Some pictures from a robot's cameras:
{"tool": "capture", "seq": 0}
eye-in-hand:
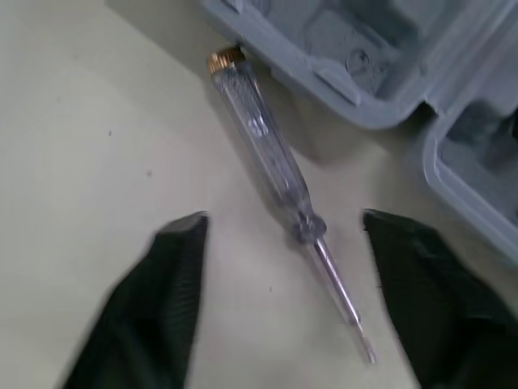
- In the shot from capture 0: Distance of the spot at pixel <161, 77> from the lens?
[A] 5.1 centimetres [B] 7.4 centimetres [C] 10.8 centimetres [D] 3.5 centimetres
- C
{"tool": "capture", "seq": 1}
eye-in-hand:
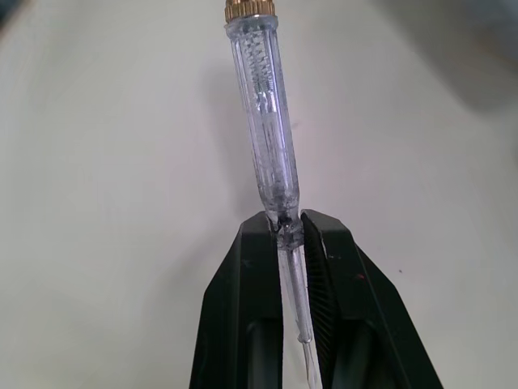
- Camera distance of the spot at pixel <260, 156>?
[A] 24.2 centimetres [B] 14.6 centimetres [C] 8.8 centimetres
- C
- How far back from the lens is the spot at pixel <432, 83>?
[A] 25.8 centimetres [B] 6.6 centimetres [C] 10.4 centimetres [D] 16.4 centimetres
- C
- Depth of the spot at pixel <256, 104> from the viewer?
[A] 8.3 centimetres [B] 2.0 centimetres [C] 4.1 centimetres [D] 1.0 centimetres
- A
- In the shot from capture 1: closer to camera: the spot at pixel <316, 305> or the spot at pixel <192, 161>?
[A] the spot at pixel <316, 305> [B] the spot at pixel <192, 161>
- A
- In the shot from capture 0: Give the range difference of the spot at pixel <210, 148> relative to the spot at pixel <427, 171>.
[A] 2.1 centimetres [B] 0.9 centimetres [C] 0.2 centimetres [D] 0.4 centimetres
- A
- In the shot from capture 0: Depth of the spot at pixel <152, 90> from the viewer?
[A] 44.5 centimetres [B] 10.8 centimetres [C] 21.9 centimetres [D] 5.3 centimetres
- B
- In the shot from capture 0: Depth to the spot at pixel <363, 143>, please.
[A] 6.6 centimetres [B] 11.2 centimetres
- B
